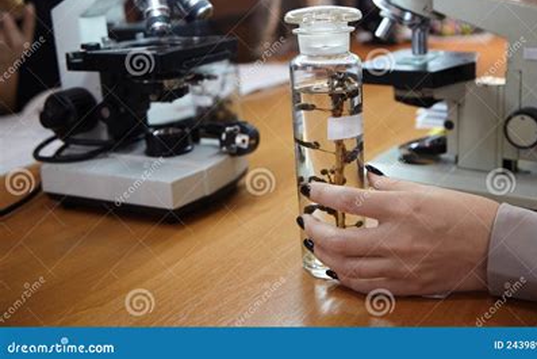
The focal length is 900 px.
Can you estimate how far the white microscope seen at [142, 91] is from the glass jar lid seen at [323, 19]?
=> Measured point to point, the glass jar lid seen at [323, 19] and the white microscope seen at [142, 91] are 26.6cm apart.
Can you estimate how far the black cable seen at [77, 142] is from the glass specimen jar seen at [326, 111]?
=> Measured point to point, the glass specimen jar seen at [326, 111] and the black cable seen at [77, 142] are 35.0cm apart.
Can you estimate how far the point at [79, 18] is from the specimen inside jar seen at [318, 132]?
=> Measured point to point, the specimen inside jar seen at [318, 132] and the point at [79, 18] are 36.5cm apart.
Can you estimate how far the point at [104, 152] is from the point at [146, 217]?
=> Measured point to point, the point at [146, 217] and the point at [104, 152] are 10.9cm apart.
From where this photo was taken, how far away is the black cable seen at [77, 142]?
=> The black cable seen at [77, 142] is at a depth of 98.7cm.
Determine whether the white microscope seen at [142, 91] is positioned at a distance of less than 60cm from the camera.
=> no
